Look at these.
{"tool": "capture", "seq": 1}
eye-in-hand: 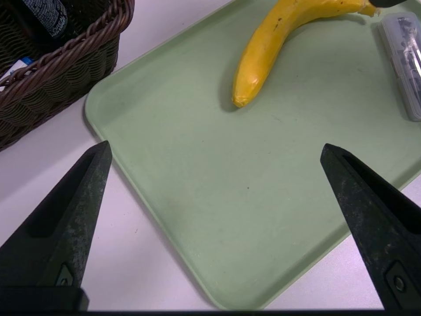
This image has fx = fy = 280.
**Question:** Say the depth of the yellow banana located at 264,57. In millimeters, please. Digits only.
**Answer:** 282

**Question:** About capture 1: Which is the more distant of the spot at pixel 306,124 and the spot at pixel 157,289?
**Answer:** spot at pixel 306,124

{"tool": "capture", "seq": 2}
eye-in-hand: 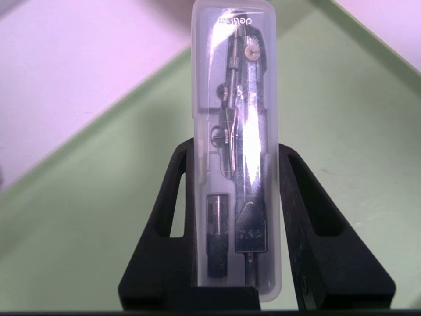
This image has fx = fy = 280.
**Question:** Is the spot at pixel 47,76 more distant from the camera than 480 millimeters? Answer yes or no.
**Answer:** No.

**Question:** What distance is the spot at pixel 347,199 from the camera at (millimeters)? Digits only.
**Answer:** 219

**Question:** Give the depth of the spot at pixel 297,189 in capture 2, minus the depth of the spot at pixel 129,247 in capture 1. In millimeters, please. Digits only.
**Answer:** -128

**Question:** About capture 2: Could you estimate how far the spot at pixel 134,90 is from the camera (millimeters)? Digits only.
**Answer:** 250

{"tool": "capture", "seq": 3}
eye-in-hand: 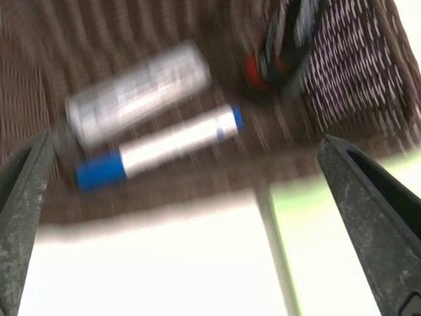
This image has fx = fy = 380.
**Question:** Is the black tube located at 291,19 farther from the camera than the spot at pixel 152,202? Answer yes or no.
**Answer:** Yes.

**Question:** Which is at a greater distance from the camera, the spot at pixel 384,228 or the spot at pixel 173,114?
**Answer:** spot at pixel 173,114

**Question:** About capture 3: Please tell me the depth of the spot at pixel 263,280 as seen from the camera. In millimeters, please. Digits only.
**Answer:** 326

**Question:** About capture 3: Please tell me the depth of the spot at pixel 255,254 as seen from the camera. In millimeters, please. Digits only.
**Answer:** 331

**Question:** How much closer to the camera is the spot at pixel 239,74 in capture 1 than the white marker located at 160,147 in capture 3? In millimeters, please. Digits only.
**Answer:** 54

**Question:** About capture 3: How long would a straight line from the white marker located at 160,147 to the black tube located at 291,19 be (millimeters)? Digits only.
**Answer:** 153

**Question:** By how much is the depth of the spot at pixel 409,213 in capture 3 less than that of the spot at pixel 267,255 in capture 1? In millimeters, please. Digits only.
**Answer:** 164

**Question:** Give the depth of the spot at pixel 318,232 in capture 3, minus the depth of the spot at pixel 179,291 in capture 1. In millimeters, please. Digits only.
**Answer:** 95

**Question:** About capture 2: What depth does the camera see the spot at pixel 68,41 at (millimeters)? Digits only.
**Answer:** 285

